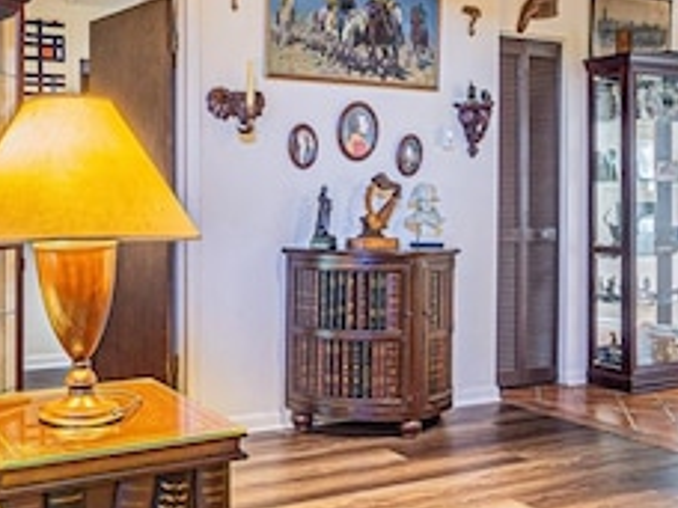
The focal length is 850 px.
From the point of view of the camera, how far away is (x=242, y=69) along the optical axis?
397cm

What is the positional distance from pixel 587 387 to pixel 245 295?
2310 millimetres

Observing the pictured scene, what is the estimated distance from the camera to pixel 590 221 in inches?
212

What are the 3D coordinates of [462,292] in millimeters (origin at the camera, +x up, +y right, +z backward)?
(-193, 626, -4752)

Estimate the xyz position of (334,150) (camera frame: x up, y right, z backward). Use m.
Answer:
(0.53, -0.05, -4.28)

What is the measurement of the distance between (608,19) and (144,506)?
4.69 metres

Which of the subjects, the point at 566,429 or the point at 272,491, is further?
the point at 566,429

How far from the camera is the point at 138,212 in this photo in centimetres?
157

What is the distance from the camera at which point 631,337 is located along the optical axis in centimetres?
518

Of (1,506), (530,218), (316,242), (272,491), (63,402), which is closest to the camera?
(1,506)

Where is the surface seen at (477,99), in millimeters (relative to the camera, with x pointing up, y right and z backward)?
(854, 716, -4740)

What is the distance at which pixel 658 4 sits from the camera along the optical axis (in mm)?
5676

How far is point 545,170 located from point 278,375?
2135mm

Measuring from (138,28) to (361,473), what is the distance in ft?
7.66

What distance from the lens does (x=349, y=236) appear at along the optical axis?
4.34 meters

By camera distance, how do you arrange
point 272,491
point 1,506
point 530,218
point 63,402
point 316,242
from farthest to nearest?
1. point 530,218
2. point 316,242
3. point 272,491
4. point 63,402
5. point 1,506

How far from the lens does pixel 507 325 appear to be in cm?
509

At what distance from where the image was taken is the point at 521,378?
17.0 ft

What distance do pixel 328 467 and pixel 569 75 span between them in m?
2.94

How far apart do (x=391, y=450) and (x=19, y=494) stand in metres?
2.54

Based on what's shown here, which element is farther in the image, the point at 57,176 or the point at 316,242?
the point at 316,242

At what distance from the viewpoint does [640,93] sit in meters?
5.21

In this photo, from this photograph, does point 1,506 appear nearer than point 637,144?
Yes
